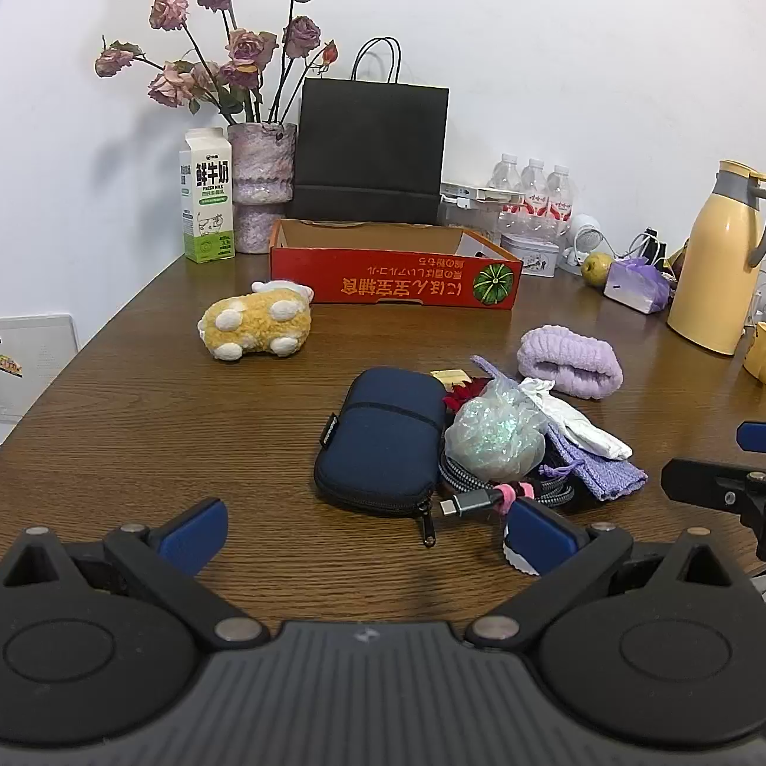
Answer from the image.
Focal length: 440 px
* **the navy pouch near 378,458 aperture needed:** 2.8 in
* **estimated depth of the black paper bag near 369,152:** 26.7 in
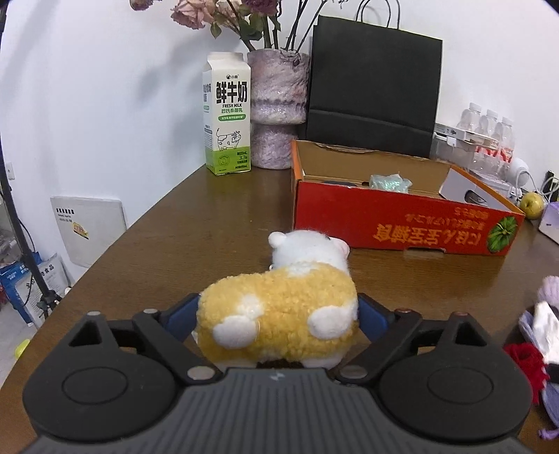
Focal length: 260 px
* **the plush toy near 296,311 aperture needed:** 3.3 in
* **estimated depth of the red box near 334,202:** 9.7 in
